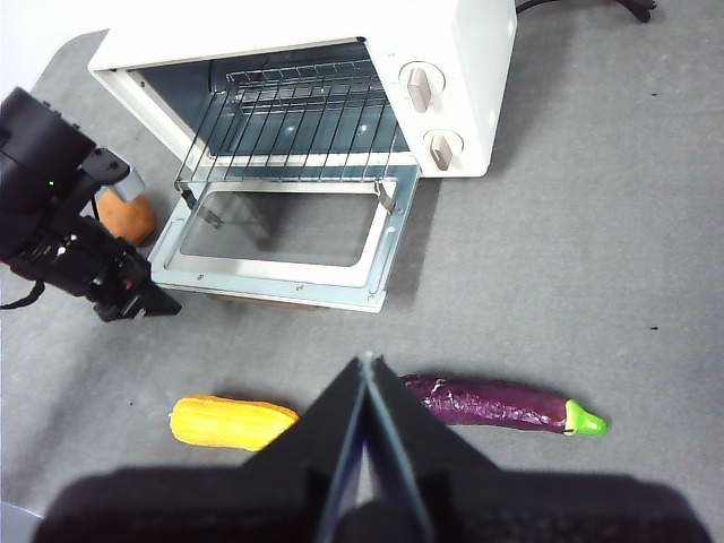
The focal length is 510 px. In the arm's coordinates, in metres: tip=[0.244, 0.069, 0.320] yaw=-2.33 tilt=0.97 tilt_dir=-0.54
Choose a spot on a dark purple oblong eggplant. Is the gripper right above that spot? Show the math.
Dark purple oblong eggplant: at (498, 403)
Going straight down, the gripper lands at: (494, 517)
Gap right in the picture ≈ 0.017 m
Gap up in the picture ≈ 0.072 m
Picture right, in the arm's axes = (cos(yaw), sin(yaw)) = (cos(-2.33), sin(-2.33)) = (-0.688, -0.725)
Picture up, in the arm's axes = (-sin(yaw), cos(yaw)) = (0.725, -0.688)
Move = gap right × picture right + gap up × picture up = 0.017 × (-0.688, -0.725) + 0.072 × (0.725, -0.688) = (0.041, -0.062) m
Goal = tip + move = (0.244, 0.069) + (0.041, -0.062) = (0.285, 0.007) m
Distance to move = √(0.041² + (-0.062)²) = 0.074 m
Lined up (within 0.02 m)? 0.074 ≥ 0.02, so no
